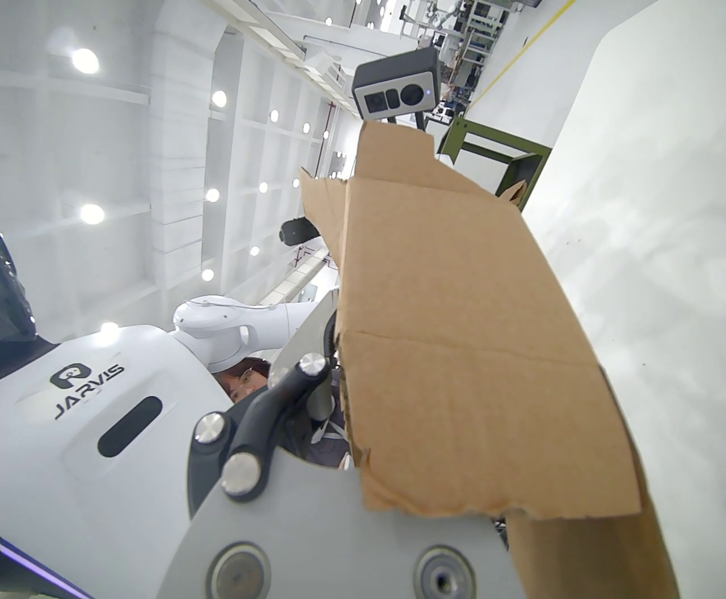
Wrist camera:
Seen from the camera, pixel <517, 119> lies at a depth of 219.9 centimeters.
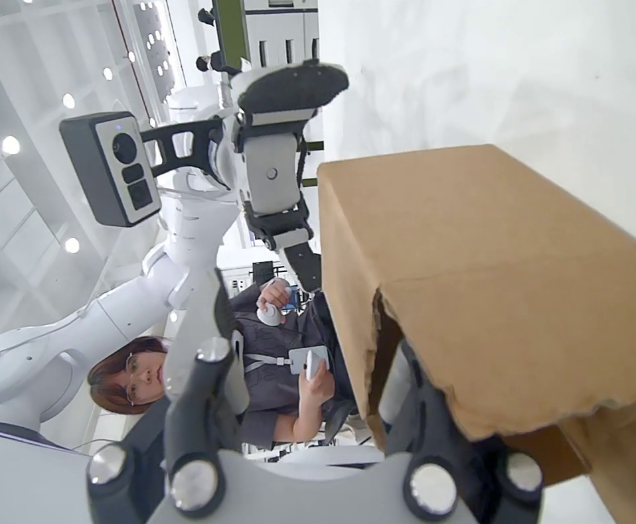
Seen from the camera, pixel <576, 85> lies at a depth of 9.2 centimeters.
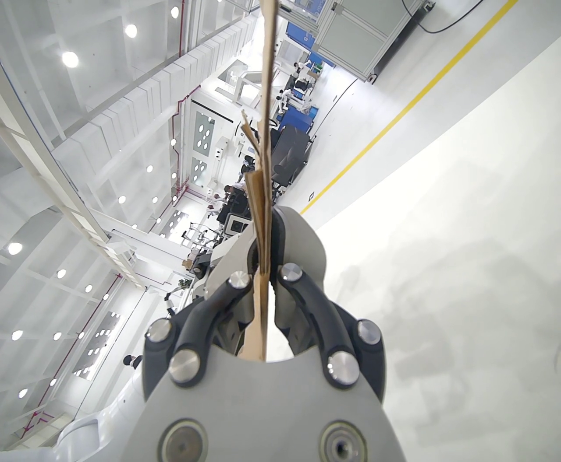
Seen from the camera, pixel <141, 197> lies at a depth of 577.3 centimeters.
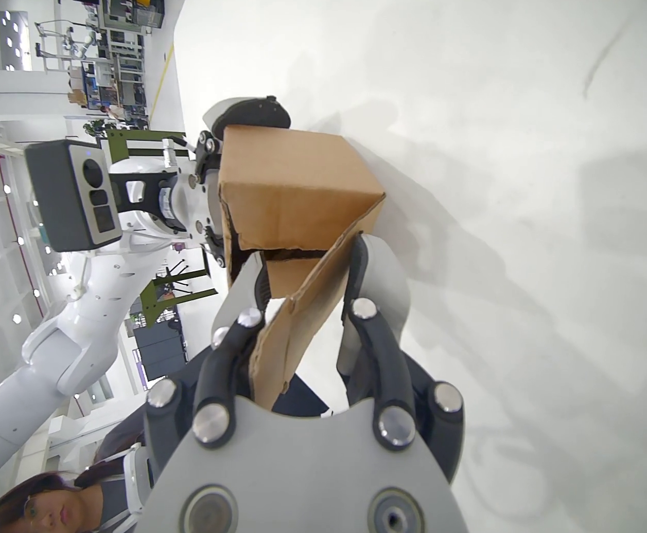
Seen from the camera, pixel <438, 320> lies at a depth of 15.8 centimeters.
